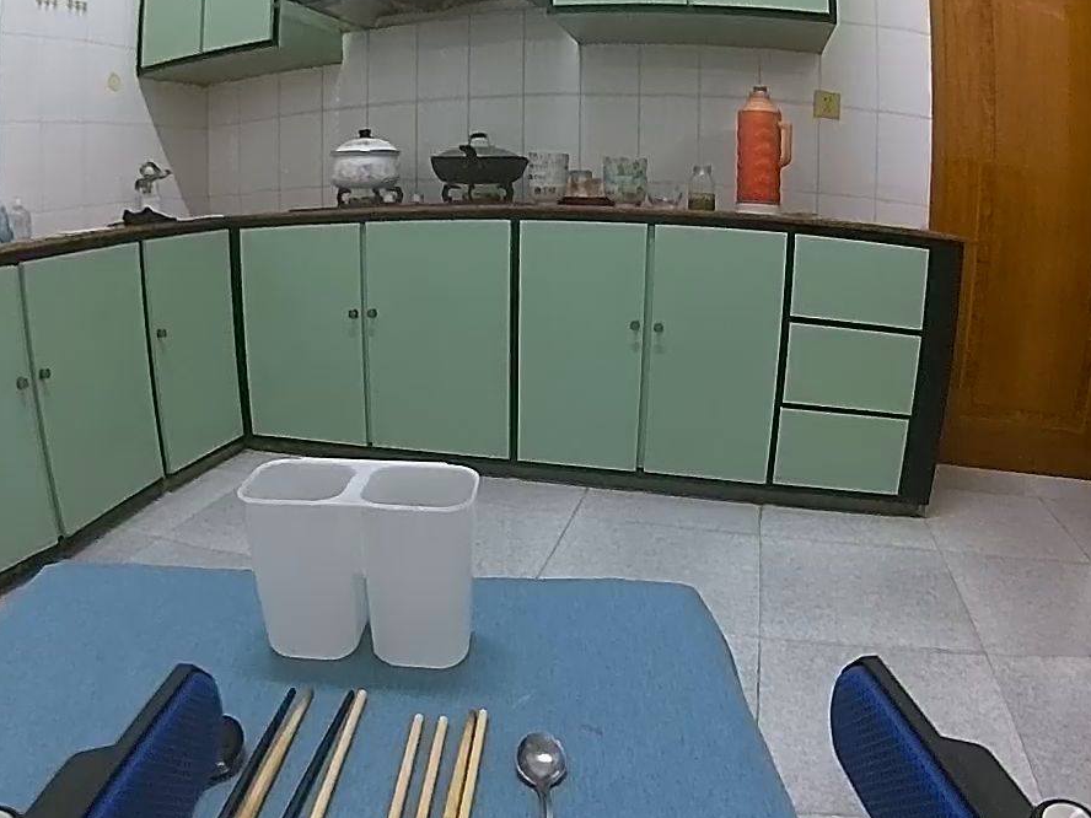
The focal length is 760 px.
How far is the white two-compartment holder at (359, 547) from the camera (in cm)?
49.3
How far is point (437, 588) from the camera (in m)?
0.464
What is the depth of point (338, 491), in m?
0.503
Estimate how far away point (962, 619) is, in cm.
142.5
